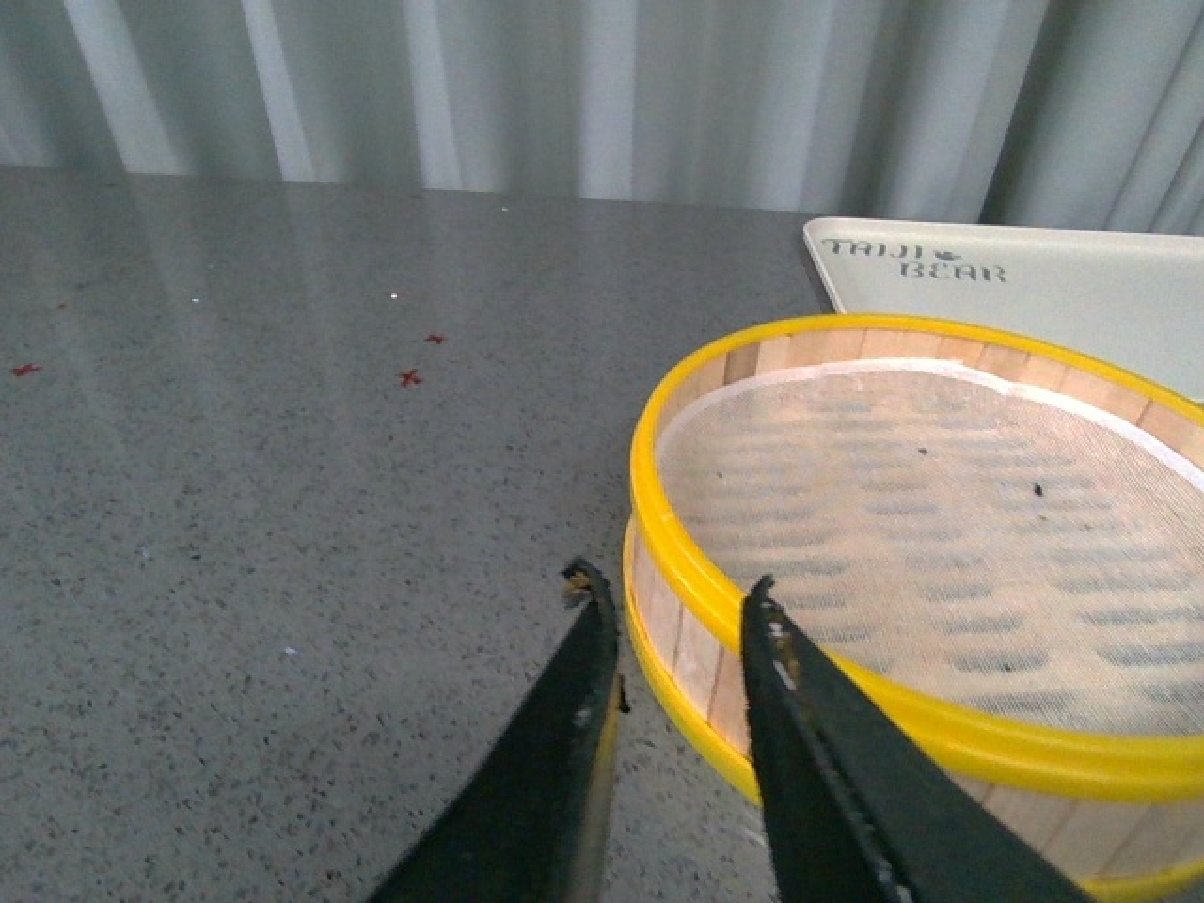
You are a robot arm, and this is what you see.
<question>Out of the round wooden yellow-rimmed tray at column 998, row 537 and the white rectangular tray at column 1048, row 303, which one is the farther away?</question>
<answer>The white rectangular tray.</answer>
